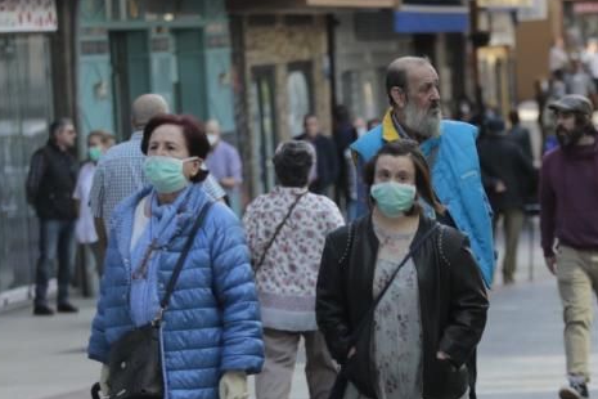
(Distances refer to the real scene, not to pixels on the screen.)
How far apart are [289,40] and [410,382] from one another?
26.9 metres

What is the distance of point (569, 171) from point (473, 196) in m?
4.83

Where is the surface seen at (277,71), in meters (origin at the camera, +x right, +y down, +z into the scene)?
(-0.30, -1.75, 34.96)

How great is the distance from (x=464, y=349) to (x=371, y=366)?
33cm

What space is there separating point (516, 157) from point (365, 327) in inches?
711

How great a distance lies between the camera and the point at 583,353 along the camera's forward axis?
15.1m

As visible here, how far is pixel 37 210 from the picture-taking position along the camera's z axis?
2381cm

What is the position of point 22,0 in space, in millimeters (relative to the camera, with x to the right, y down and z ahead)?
(-2738, -1968, 25511)

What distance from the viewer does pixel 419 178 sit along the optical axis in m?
9.03

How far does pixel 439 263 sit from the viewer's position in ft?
28.9

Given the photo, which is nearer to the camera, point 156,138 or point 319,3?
point 156,138

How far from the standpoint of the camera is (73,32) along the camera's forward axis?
26914 millimetres

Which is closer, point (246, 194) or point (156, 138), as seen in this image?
point (156, 138)

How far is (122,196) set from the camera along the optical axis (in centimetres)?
1378

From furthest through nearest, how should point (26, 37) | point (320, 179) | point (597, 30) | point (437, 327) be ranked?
point (597, 30)
point (320, 179)
point (26, 37)
point (437, 327)

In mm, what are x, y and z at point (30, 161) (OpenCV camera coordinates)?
(-2615, -368, 25017)

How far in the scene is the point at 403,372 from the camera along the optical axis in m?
8.83

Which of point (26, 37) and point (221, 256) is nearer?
point (221, 256)

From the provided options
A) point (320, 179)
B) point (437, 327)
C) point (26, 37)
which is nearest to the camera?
point (437, 327)

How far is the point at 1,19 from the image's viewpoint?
25059 mm

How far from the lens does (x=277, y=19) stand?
3495 cm

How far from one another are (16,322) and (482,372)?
711 centimetres

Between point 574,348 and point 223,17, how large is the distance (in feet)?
57.5
